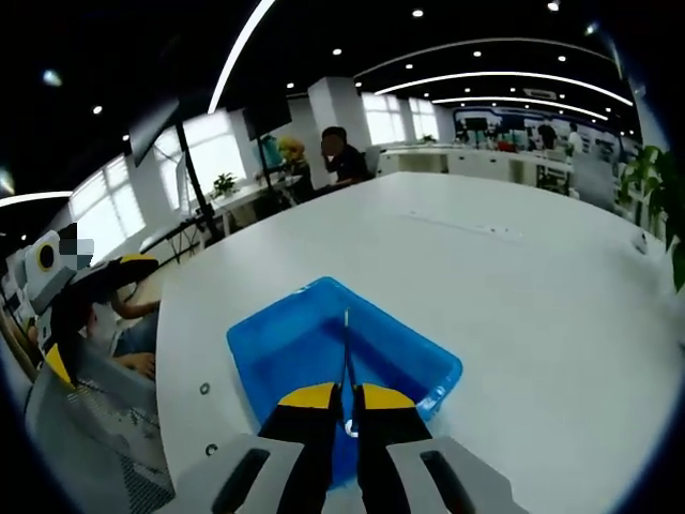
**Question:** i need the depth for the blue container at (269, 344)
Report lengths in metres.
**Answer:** Roughly 0.217 m

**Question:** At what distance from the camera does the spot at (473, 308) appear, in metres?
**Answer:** Roughly 0.224 m

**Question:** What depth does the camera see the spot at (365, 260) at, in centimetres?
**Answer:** Roughly 36.2 cm

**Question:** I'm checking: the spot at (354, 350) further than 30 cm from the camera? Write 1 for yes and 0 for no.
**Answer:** 0

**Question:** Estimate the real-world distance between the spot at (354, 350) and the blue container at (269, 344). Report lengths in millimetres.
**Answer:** Roughly 88 mm

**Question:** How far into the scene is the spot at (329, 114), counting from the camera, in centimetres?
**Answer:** Roughly 322.2 cm

